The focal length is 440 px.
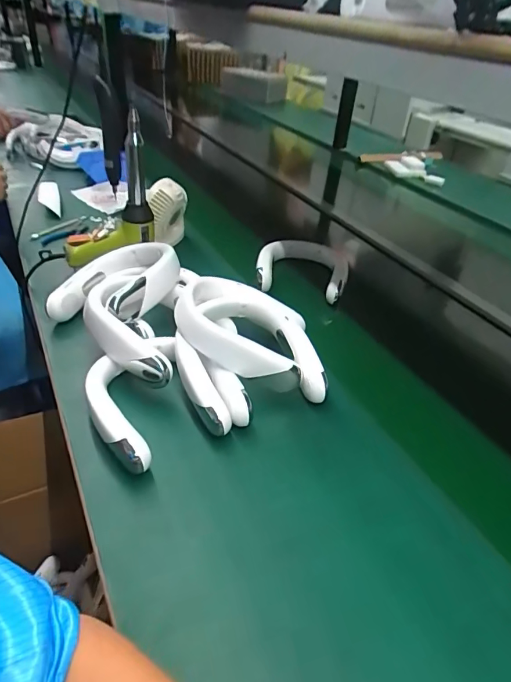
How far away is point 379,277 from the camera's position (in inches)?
70.55

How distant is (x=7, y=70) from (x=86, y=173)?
1.235 m

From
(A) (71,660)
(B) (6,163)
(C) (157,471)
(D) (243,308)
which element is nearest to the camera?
(A) (71,660)

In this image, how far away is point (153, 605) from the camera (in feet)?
1.375

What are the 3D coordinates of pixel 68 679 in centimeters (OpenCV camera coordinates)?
(-13.0, 23.6, 30.7)

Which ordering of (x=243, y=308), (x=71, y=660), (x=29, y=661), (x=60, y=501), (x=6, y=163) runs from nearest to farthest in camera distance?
(x=29, y=661)
(x=71, y=660)
(x=243, y=308)
(x=60, y=501)
(x=6, y=163)

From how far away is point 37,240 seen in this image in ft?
3.102

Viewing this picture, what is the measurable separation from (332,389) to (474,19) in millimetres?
450

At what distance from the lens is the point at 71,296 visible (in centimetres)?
74.1

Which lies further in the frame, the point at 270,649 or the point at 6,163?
the point at 6,163

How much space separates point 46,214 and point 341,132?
1.500 m

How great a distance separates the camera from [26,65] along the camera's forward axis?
7.088 feet

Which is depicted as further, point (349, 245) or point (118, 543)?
point (349, 245)

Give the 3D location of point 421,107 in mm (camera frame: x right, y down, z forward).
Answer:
(797, -1124, 2124)

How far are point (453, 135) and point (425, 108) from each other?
220 millimetres

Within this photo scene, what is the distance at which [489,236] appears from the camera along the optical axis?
1569 mm

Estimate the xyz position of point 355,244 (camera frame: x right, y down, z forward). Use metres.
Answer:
(0.595, -0.575, 2.625)

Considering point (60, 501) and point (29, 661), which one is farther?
point (60, 501)

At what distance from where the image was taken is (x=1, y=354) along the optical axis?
42.49 inches

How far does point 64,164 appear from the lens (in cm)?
126.3

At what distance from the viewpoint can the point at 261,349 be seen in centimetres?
60.0

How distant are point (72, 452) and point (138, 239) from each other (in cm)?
40.4

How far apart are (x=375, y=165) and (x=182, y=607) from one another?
1.822 m
